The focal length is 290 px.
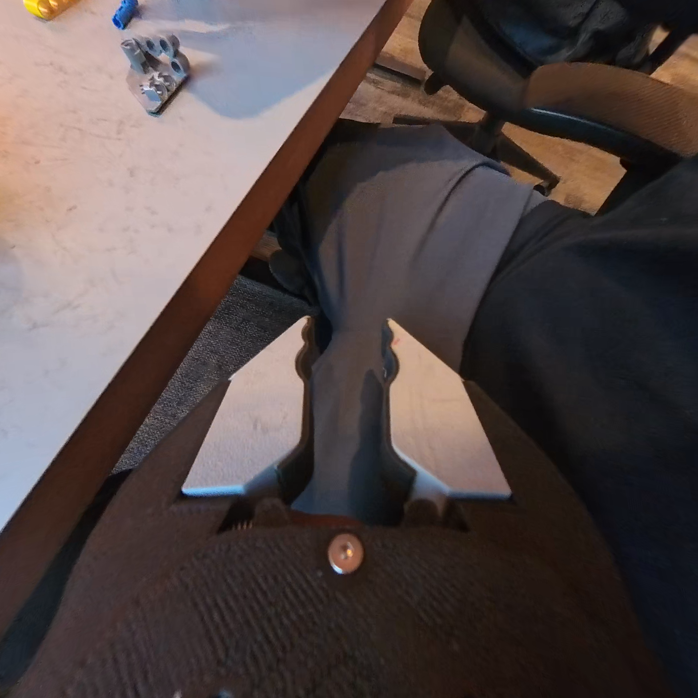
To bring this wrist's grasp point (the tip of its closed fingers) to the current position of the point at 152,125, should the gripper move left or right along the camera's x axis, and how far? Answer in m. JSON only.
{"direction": "left", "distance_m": 0.094}

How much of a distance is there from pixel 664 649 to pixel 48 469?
0.664ft

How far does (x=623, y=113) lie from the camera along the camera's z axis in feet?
0.82

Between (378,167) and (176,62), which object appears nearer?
(176,62)

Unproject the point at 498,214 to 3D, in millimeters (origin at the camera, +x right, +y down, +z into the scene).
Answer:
(128, -114, 249)

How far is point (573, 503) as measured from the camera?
0.200 ft

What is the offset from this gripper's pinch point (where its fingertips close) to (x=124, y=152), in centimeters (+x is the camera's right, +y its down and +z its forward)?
(-10.2, -7.4, -1.9)

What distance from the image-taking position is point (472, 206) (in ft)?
0.83

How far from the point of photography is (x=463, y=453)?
0.232 ft

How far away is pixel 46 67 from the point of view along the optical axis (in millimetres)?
145

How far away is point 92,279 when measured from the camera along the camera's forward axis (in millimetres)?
110

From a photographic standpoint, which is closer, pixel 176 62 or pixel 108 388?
pixel 108 388

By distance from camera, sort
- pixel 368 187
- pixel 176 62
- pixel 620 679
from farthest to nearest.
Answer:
pixel 368 187
pixel 176 62
pixel 620 679

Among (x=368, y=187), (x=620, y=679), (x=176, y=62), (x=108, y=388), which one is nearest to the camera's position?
(x=620, y=679)

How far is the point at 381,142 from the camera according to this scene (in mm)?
265

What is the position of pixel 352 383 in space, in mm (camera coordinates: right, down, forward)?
(2, 22, 189)

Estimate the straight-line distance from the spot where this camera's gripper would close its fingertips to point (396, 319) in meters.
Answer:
0.07

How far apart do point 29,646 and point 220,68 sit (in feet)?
0.89

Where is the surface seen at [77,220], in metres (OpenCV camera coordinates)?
(-0.109, -0.052, 0.118)

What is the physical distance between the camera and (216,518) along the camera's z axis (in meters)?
0.06

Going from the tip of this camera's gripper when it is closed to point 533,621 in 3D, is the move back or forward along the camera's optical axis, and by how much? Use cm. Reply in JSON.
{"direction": "back", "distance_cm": 11.0}

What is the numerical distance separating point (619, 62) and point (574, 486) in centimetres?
91.9

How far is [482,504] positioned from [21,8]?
1.028 ft

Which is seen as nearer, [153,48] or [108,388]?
[108,388]

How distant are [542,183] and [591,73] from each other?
1059 mm

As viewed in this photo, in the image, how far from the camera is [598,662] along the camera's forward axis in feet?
0.13

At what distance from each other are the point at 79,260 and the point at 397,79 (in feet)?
5.57
